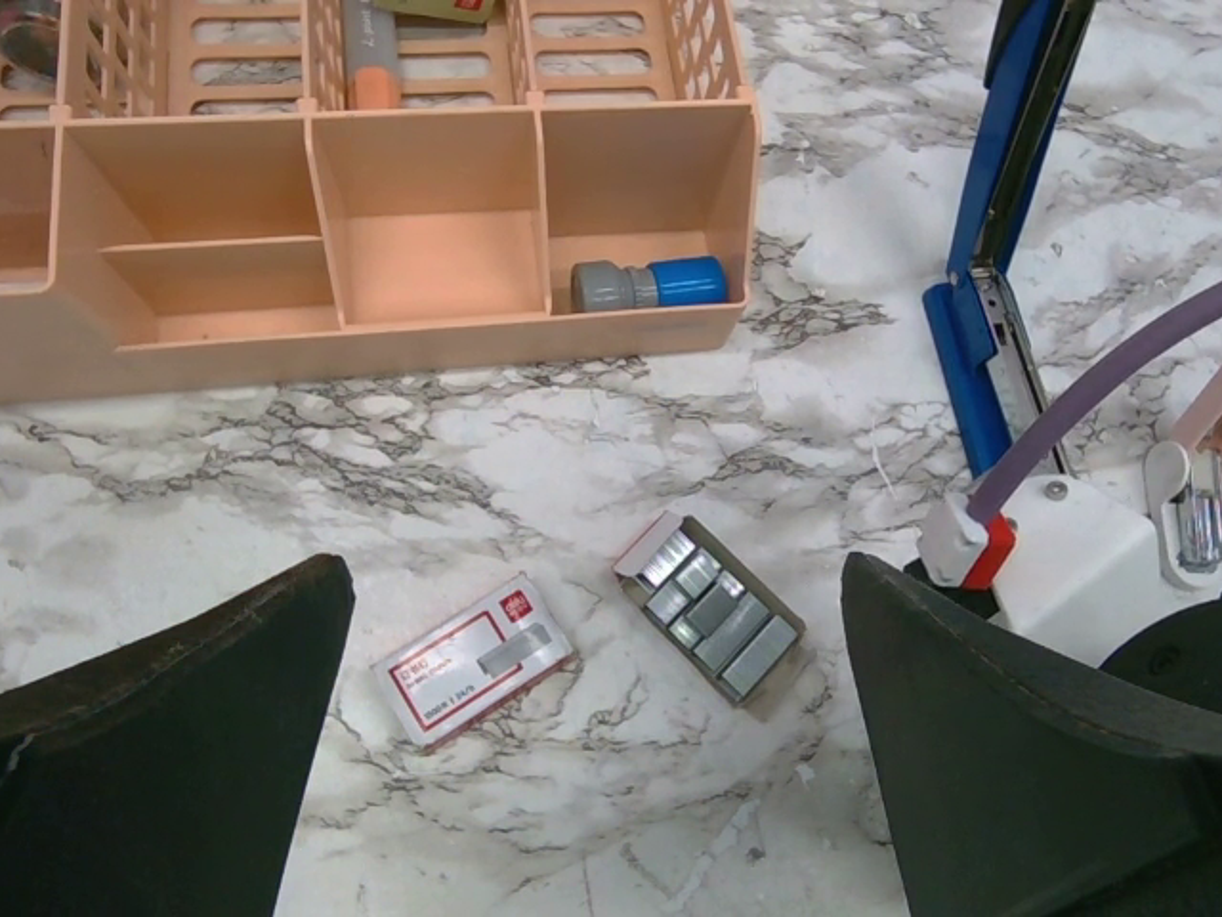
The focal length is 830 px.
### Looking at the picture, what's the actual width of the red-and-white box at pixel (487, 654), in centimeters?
3.7 cm

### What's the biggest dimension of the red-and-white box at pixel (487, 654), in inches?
2.6 in

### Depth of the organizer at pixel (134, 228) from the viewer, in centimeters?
32.1 cm

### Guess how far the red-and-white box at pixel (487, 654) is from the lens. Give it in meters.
0.313 m

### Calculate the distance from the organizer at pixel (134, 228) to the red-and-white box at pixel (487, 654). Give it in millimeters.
216 mm

